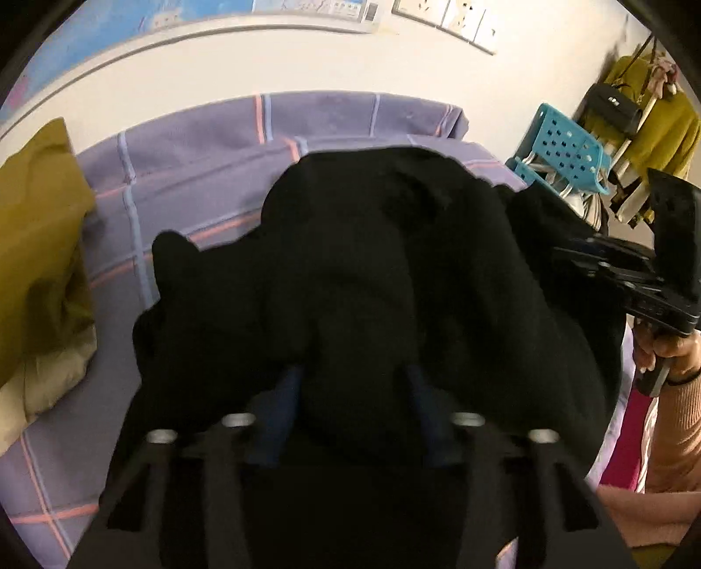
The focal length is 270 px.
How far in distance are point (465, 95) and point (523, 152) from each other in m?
0.400

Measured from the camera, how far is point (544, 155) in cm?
55.4

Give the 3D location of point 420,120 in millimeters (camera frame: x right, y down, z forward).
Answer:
(116, -306, 378)

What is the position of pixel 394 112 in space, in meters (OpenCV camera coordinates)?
(0.065, -0.291, 0.345)

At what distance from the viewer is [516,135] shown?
0.557m

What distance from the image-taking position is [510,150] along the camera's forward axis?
615mm

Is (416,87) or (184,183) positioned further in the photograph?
(416,87)

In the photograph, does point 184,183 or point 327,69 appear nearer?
point 184,183

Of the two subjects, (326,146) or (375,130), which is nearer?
(326,146)

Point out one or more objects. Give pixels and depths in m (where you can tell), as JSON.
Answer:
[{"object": "large black garment", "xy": [373, 262]}, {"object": "purple checked sheet", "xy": [197, 174], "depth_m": 0.179}, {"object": "teal perforated basket", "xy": [565, 148]}, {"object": "black bag", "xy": [614, 104]}]

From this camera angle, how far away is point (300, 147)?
231 mm

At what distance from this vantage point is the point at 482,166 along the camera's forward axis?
0.338 m

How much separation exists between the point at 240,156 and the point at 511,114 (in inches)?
25.96

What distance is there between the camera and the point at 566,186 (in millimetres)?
543

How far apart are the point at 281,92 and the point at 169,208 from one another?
0.699 ft

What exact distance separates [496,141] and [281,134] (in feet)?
1.877

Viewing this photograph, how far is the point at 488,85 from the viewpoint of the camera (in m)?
0.367

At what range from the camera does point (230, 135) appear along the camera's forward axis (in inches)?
9.84
